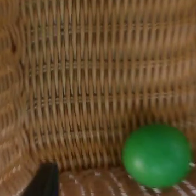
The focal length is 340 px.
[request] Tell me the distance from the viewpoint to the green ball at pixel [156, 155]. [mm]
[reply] The camera is 205 millimeters from the green ball at pixel [156, 155].
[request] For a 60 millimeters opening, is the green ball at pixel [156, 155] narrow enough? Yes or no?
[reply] Yes
